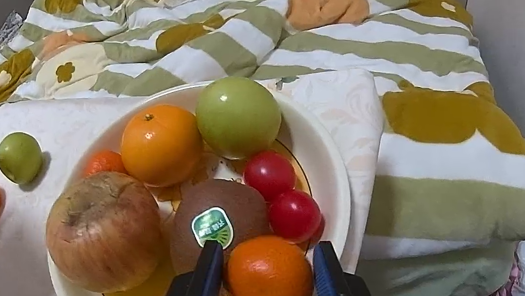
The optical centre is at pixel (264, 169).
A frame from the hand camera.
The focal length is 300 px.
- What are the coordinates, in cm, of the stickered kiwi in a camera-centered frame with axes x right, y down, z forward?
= (-2.4, 1.8, 14.3)
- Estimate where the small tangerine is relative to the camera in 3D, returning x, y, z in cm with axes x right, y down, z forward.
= (-11.2, -0.9, 18.6)
